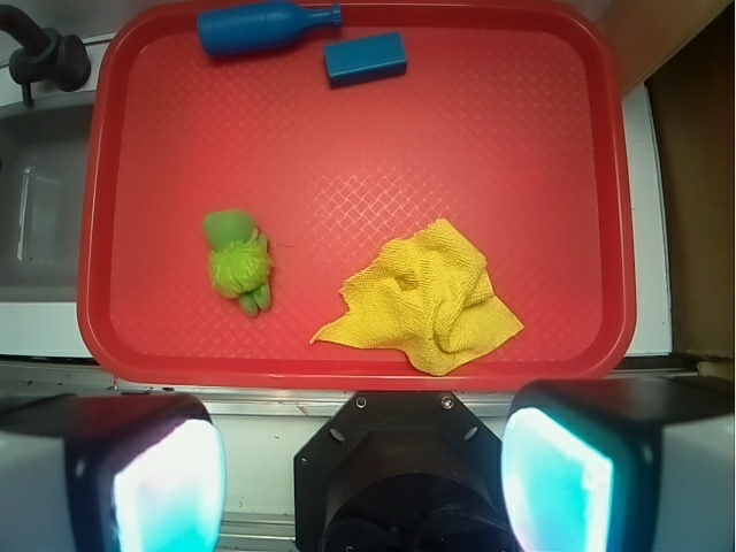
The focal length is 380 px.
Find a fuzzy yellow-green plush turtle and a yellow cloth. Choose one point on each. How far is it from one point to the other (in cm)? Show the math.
Fuzzy yellow-green plush turtle: at (238, 262), depth ≈ 26.7 cm
Yellow cloth: at (426, 301), depth ≈ 25.4 cm
Difference across the image ≈ 13.2 cm
Depth difference = 26.7 - 25.4 = 1.3 cm
Straight-line distance = √(difference across the image² + depth difference²) = √(13.2² + 1.3²) = 13.3 cm
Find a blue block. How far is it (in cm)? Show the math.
Pixel: (365, 59)
Edges: (325, 67), (404, 52)
Size in the image = √((404 - 325)² + (67 - 52)²) = 80 px
Real size ≈ 6.4 cm
Depth = focal length × real size / size in the image = 380 × 6.4 / 80 = 30.4 cm
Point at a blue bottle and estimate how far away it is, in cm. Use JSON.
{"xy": [267, 25], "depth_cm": 29.0}
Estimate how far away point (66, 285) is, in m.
0.314
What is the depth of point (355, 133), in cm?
30.0
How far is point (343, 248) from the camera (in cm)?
29.3
